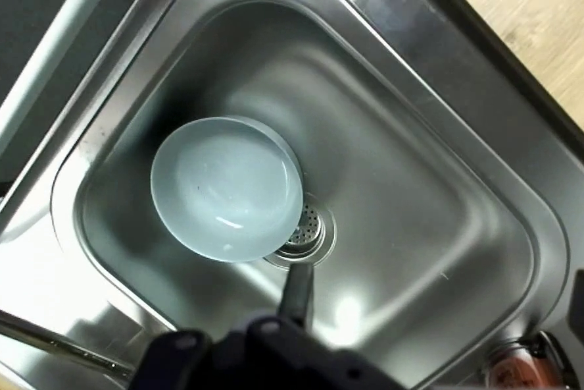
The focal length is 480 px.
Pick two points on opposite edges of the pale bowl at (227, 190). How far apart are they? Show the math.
Physical size: about 17.7 cm
Edges: (152, 200), (302, 179)
Size in the image = sqrt((302 - 152)^2 + (200 - 179)^2) = 151 px
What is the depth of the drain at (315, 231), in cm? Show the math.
Physical size: about 9.3 cm
Edges: (290, 264), (331, 213)
Size in the image = sqrt((331 - 290)^2 + (264 - 213)^2) = 65 px
Distance = focal length * physical size / size in the image = 480 * 9.3 / 65 = 68.7 cm
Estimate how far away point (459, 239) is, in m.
0.616
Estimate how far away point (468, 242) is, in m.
0.609
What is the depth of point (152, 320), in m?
0.540
